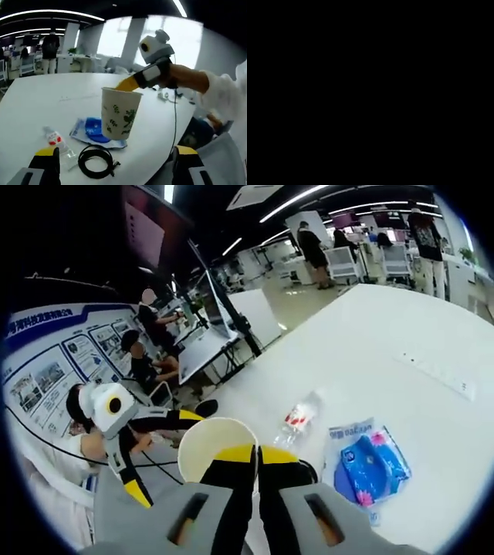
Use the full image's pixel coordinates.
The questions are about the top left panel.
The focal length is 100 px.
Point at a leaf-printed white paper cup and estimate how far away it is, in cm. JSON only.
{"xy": [119, 112], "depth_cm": 14.6}
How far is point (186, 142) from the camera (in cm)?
123.1
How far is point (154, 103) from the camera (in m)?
0.820
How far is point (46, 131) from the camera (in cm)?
28.4
